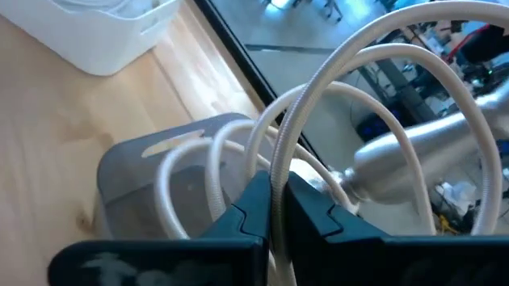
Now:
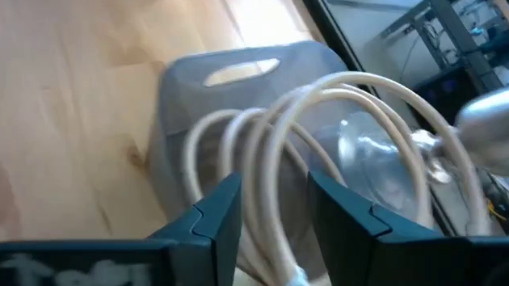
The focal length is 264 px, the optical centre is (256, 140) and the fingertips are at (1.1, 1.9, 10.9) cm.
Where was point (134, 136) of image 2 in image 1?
[82, 202]
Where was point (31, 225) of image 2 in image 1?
out of view
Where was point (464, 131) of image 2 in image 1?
[356, 171]
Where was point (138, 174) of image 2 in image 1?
[86, 237]
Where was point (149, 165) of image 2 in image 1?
[96, 227]
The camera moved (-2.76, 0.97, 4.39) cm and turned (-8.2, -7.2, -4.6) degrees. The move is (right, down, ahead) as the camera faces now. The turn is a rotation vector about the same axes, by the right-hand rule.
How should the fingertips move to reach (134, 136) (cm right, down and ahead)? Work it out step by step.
Match in image 1: (82, 202)
Lens distortion: small
With the camera's turn undone = (82, 202) rotated by (8.2, 7.2, 4.6) degrees = (126, 149)
Disparity in y = 149 - 136 = 13 px
Pixels from centre = 149 - 140 = 9 px
Depth = (focal length × move down - pixels from centre × move ahead) / disparity = (264 × 0.97 - 9 × 4.39) / 13 = (256.08 - 39.51) / 13 = 216.57 / 13 = 16.7 cm
Right of the camera = (x - centre x) × depth / focal length = (134 - 256) × 16.7 / 264 = -7.7 cm
Down from the camera = (y - centre y) × depth / focal length = (136 - 140) × 16.7 / 264 = -0.3 cm
Offset = (right, down, depth) - fingertips = (-7.7, -0.3, 16.7) - (1.1, 1.9, 10.9) = (-8.8, -2.2, 5.8) cm
Between the fingers? no
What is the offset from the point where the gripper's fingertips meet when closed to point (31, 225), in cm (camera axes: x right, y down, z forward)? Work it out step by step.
Match in image 1: out of view, so can't triangulate
Depth ≈ 13.1 cm
Right of the camera = (x - centre x) × depth / focal length = (31 - 256) × 13.1 / 264 = -11.2 cm
Down from the camera = (y - centre y) × depth / focal length = (225 - 140) × 13.1 / 264 = 4.2 cm
Offset = (right, down, depth) - fingertips = (-11.2, 4.2, 13.1) - (1.1, 1.9, 10.9) = (-12.3, 2.3, 2.2) cm
Between the fingers? no
